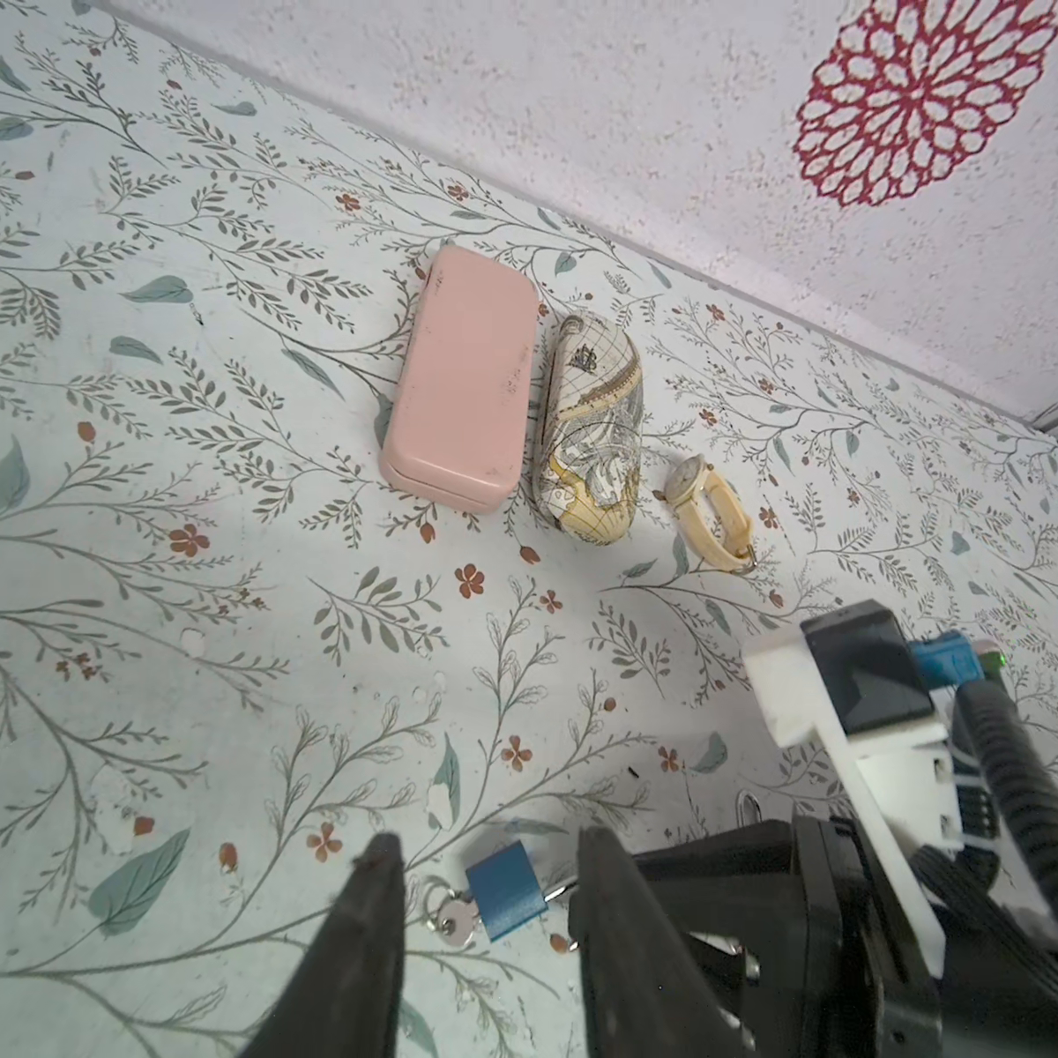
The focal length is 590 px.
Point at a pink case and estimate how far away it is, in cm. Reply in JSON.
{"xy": [463, 394], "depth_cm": 31.0}
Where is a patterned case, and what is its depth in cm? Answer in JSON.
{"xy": [592, 413], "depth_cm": 33.2}
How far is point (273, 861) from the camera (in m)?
0.214
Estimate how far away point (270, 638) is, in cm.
24.8
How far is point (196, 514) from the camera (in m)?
0.260
